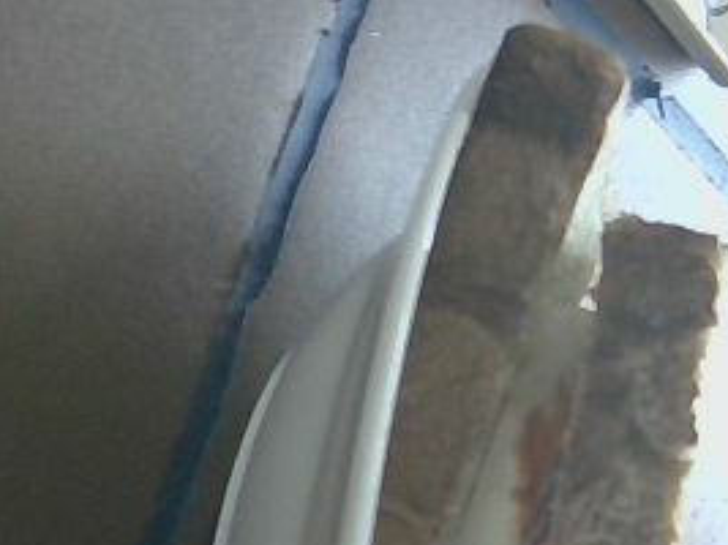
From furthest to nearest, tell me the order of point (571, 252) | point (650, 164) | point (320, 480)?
point (650, 164) > point (571, 252) > point (320, 480)

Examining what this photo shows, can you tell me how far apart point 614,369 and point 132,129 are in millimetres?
89

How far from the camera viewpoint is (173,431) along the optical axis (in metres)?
0.230

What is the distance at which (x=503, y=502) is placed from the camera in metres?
0.181

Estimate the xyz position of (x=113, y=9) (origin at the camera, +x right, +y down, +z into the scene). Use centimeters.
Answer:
(-4.1, -4.4, 20.6)

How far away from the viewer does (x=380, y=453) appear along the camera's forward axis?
16.4 centimetres

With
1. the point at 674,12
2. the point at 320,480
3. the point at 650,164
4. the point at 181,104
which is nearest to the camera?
the point at 320,480

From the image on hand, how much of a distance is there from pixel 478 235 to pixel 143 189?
0.215ft

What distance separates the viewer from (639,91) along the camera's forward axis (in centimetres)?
35.1

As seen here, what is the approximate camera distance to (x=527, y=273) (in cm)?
18.1

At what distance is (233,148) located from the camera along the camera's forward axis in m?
0.233

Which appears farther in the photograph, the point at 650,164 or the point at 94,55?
the point at 650,164

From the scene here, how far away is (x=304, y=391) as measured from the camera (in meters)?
0.181

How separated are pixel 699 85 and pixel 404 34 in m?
0.140

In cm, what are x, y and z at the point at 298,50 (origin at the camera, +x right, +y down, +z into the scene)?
(-1.3, -4.3, 24.3)

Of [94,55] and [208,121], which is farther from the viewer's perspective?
[208,121]

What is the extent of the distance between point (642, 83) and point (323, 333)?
0.195m

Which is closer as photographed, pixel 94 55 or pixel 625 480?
pixel 625 480

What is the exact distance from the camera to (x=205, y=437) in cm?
23.7

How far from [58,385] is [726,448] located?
279 millimetres

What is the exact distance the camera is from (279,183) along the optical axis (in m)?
0.244

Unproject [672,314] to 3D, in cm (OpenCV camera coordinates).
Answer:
(4.3, 0.6, 18.5)
